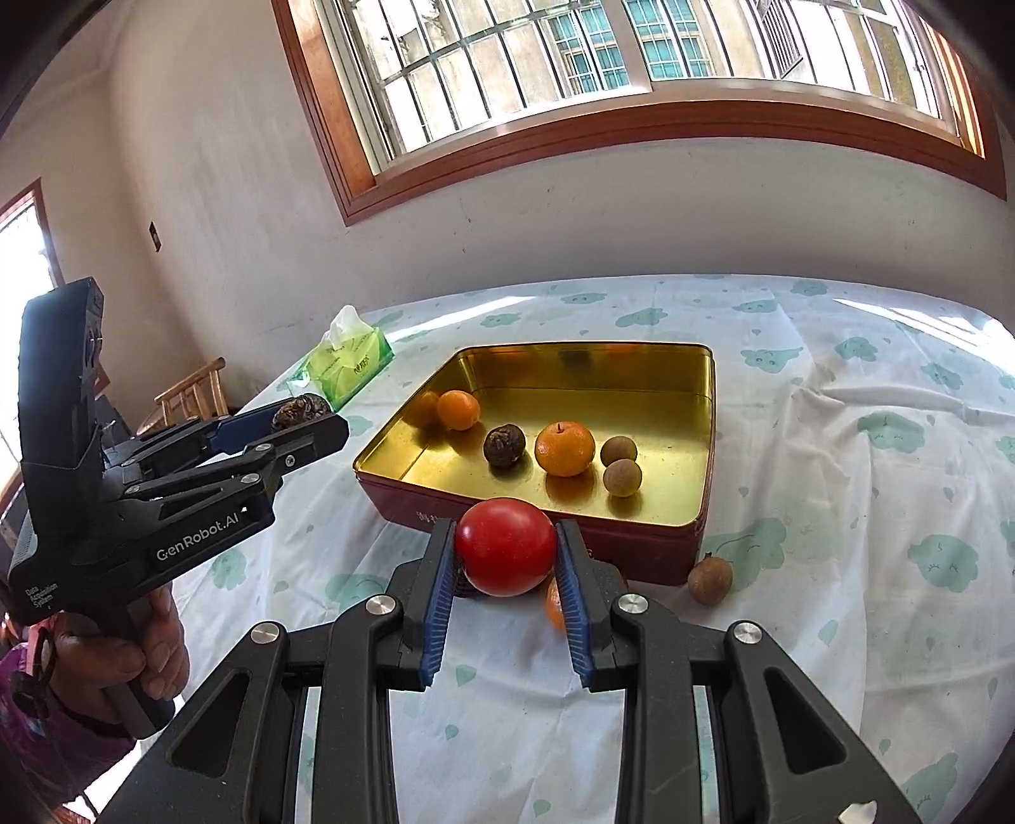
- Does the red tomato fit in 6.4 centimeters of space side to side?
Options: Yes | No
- Yes
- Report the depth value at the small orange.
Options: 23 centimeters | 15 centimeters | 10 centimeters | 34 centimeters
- 34 centimeters
